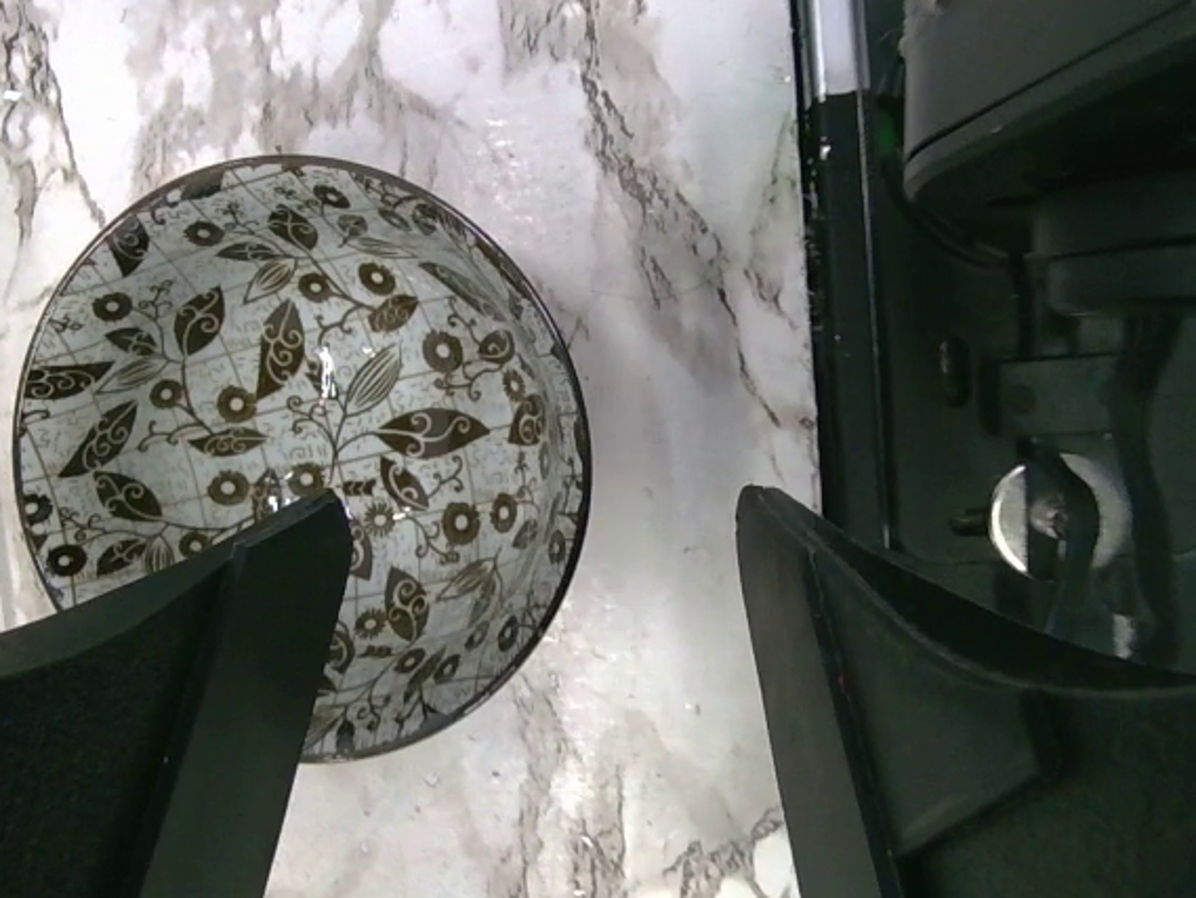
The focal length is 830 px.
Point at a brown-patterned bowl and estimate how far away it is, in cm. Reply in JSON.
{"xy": [291, 324], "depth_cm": 19.6}
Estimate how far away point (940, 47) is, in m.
0.08
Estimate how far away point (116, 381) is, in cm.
17.7
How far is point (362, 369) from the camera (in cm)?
20.1
